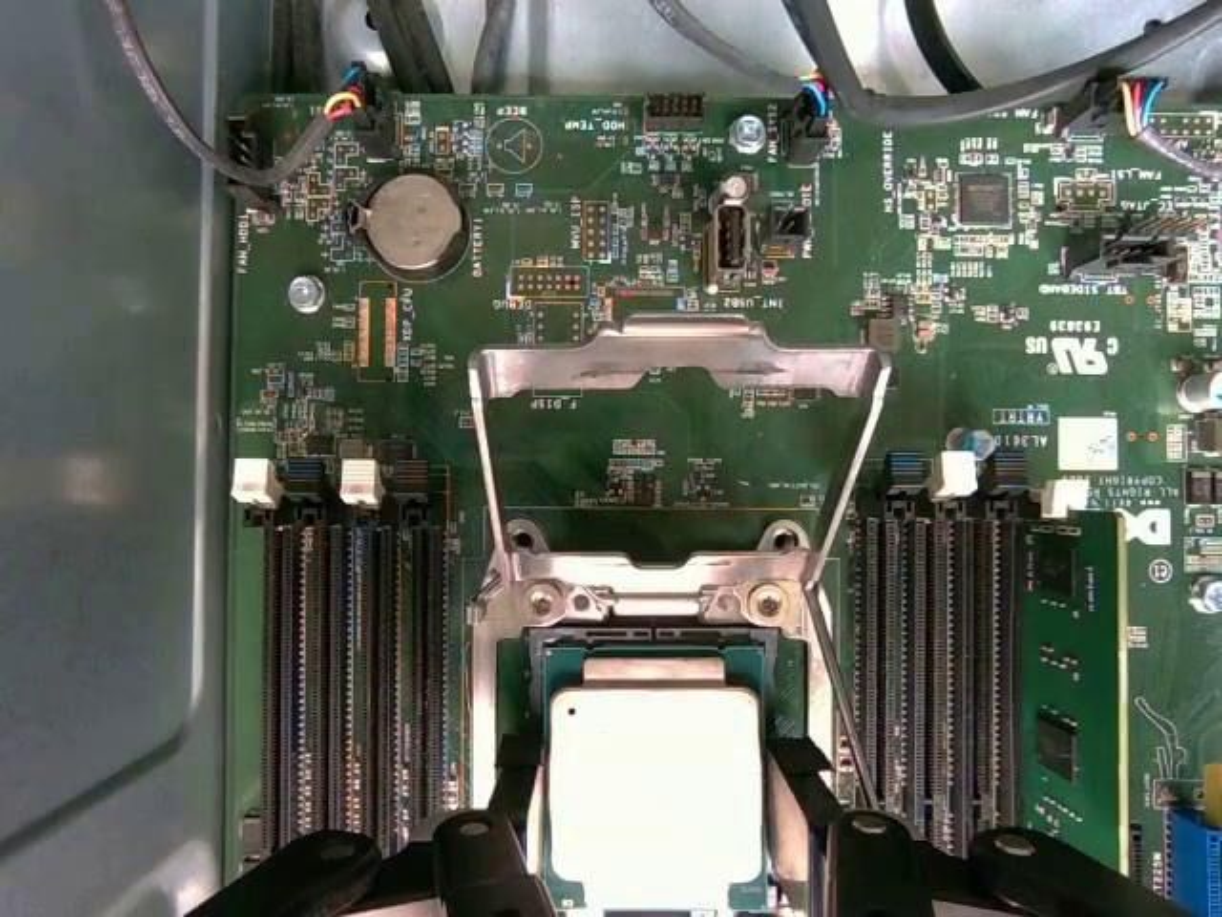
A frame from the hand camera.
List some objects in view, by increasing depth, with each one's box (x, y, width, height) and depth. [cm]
- black square chip: [1035, 711, 42, 70]; 14.3 cm
- black square chip: [1031, 535, 46, 65]; 14.4 cm
- black memory slot: [327, 525, 26, 304]; 15.6 cm
- green motherboard: [227, 97, 995, 793]; 15.7 cm
- black memory slot: [348, 523, 28, 310]; 15.7 cm
- black memory slot: [997, 520, 25, 305]; 15.7 cm
- black memory slot: [951, 518, 27, 338]; 15.7 cm
- black memory slot: [262, 522, 26, 336]; 15.7 cm
- black memory slot: [370, 525, 33, 331]; 15.7 cm
- black memory slot: [972, 520, 29, 313]; 15.8 cm
- black memory slot: [409, 523, 38, 300]; 15.8 cm
- black memory slot: [926, 520, 29, 328]; 15.8 cm
- black memory slot: [905, 518, 25, 317]; 15.8 cm
- black memory slot: [878, 516, 29, 296]; 15.8 cm
- black memory slot: [853, 518, 29, 263]; 15.9 cm
- black square chip: [957, 172, 55, 55]; 16.3 cm

